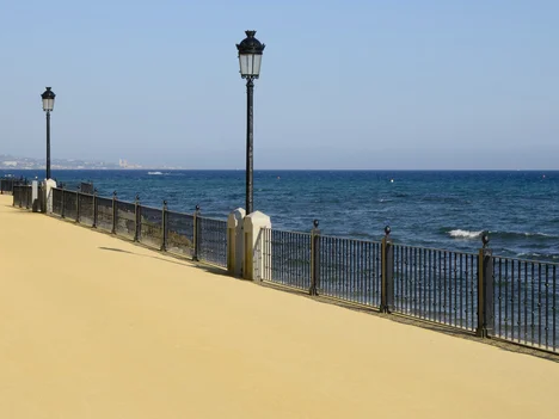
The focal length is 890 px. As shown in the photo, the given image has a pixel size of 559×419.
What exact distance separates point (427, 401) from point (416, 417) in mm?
590

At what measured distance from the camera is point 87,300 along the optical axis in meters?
13.9

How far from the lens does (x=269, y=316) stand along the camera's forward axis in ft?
42.5

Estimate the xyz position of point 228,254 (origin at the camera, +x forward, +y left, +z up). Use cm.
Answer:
(1832, 104, -93)

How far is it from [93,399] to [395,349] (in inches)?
166

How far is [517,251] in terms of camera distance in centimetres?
3797

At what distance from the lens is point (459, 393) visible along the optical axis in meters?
8.75

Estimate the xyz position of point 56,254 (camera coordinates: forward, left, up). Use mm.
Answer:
(20160, 5004, -1020)

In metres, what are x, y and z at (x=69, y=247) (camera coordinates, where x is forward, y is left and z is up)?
(21.87, 5.11, -0.93)

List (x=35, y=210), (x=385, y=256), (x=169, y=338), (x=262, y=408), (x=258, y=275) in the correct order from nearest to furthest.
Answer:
(x=262, y=408) → (x=169, y=338) → (x=385, y=256) → (x=258, y=275) → (x=35, y=210)

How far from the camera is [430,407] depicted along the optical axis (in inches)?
321

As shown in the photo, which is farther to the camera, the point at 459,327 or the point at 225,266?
the point at 225,266

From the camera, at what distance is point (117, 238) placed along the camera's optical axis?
83.9ft

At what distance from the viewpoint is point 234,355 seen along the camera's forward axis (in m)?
10.2

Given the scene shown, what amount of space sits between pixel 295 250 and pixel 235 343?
6.06 m

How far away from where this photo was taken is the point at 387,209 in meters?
71.2

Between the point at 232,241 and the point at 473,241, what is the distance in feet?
88.4

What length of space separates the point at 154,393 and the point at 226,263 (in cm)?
1079

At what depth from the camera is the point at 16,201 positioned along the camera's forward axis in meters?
39.9

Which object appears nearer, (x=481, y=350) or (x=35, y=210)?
(x=481, y=350)

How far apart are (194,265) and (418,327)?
25.7 ft

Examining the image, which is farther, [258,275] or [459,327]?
[258,275]

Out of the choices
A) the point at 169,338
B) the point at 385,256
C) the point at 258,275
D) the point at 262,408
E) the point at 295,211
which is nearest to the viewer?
the point at 262,408
